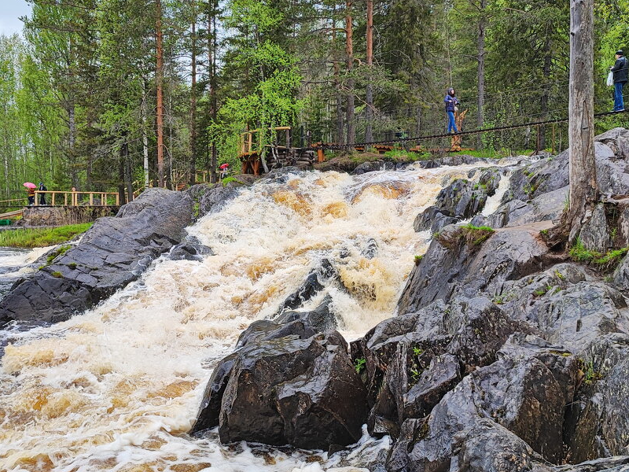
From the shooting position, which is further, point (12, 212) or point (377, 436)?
point (12, 212)

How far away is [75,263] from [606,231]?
536 inches

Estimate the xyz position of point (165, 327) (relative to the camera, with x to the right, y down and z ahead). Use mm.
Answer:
(-3285, 2037, 11363)

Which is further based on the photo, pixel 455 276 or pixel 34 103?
pixel 34 103

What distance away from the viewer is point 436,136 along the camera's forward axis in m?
18.4

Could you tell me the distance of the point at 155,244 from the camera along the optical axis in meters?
18.0

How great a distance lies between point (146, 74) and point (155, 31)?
3902 mm

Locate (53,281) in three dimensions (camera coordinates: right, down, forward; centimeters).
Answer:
(-698, 121, 1390)

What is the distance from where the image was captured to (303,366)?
22.3ft

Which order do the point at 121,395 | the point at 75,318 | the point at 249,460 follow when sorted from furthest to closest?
the point at 75,318 > the point at 121,395 > the point at 249,460

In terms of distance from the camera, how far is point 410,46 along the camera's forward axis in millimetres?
27318

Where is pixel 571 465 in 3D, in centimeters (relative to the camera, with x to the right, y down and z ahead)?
(205, 183, 388)

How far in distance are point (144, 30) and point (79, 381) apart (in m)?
21.9

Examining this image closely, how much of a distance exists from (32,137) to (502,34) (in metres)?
41.6

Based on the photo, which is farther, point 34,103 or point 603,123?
point 34,103

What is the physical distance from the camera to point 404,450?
5.20 metres

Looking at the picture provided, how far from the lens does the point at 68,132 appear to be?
4160 cm

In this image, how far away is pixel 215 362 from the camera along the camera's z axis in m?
9.42

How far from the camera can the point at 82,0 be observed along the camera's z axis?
105 feet

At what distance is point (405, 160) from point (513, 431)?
67.8 ft

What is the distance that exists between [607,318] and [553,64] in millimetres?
23203

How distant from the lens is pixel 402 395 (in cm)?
589

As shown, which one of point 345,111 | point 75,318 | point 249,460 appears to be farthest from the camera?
point 345,111
